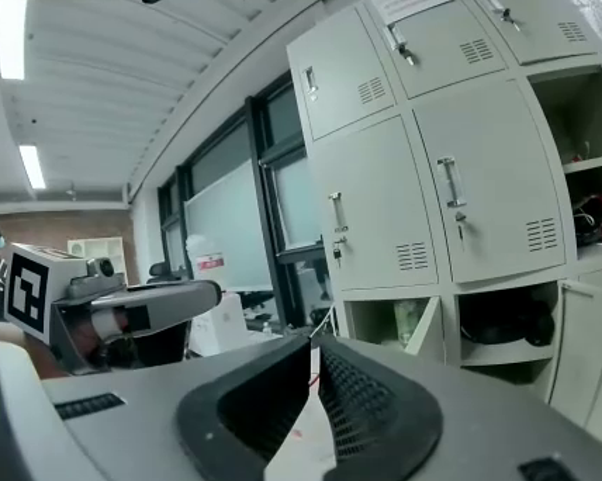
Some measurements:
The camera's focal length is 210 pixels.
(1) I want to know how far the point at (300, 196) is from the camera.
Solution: 1.59 m
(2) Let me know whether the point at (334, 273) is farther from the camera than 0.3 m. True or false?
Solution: True
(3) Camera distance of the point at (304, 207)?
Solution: 1.58 m
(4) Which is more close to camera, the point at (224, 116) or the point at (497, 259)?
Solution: The point at (497, 259)
